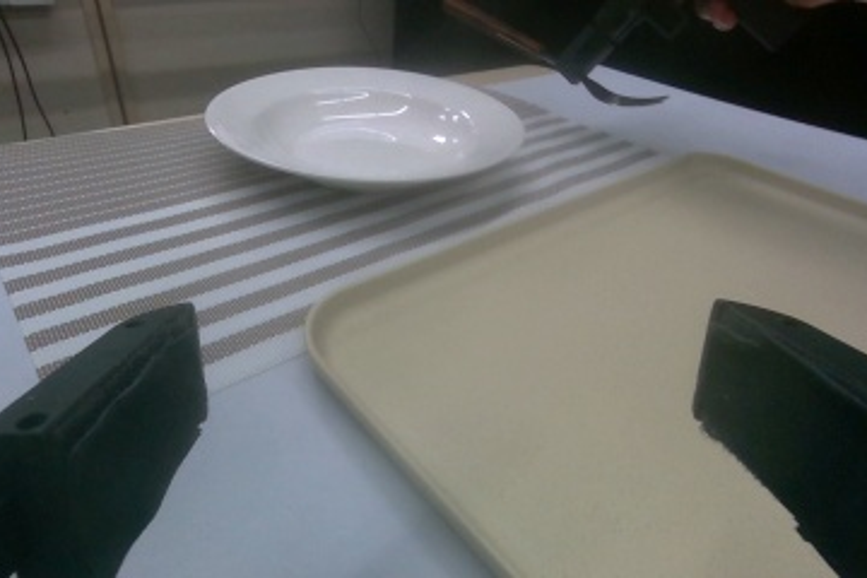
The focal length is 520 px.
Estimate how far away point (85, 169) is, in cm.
33.6
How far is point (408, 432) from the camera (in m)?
0.188
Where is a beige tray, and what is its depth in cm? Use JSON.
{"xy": [608, 314], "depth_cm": 25.1}
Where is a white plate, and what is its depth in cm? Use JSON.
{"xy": [367, 119], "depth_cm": 41.6}
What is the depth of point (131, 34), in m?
1.275
